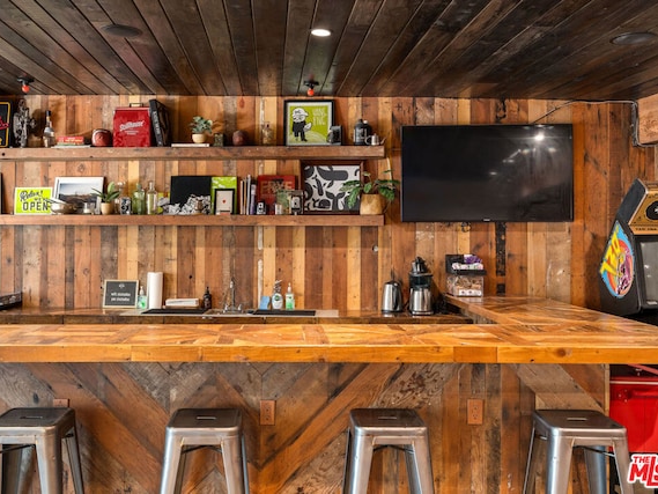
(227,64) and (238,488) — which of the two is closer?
(238,488)

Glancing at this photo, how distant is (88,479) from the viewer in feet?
7.77

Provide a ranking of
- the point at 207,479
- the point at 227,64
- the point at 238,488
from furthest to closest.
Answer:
the point at 227,64 → the point at 207,479 → the point at 238,488

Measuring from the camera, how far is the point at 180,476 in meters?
2.13

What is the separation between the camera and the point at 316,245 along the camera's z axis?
14.0 feet

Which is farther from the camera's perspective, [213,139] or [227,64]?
[213,139]

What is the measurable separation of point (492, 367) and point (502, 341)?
339mm

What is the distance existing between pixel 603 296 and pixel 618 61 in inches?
62.8

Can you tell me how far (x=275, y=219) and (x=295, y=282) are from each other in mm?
566

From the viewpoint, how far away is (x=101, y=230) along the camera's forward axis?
13.9 ft

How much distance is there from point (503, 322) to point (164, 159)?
104 inches

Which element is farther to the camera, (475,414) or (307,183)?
(307,183)

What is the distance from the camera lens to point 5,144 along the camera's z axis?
13.3 feet

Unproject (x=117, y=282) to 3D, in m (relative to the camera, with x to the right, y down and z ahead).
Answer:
(-1.61, 0.27, 4.19)

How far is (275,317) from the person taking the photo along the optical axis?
3767 mm

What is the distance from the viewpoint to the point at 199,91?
412cm

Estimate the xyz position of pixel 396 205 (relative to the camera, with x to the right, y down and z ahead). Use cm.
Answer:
(51, -32, 430)

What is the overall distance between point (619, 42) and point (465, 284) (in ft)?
6.01

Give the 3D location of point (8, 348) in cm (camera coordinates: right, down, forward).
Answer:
(-117, 37, 201)

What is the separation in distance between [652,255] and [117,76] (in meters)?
3.66

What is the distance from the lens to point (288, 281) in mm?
4266

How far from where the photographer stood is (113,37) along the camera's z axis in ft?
9.68

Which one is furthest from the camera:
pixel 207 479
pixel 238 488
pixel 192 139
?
pixel 192 139
